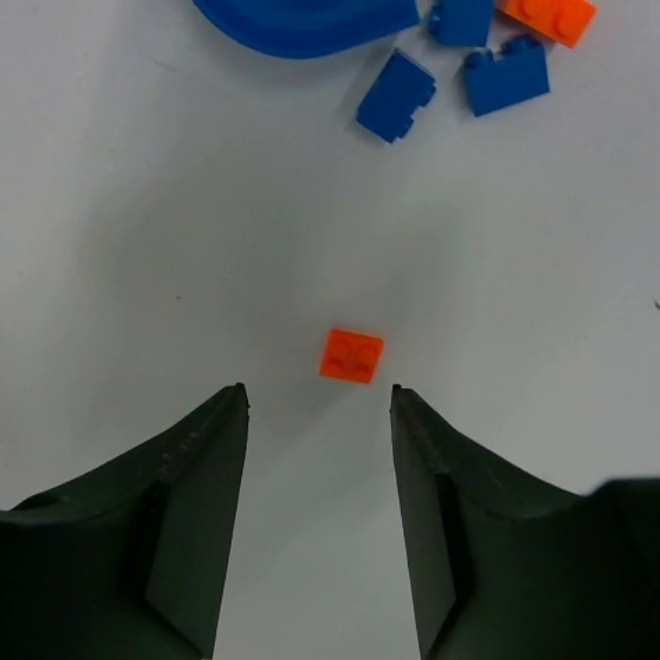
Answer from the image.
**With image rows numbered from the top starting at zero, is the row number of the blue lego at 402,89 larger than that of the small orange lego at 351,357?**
no

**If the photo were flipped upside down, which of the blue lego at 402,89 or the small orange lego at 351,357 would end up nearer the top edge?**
the small orange lego

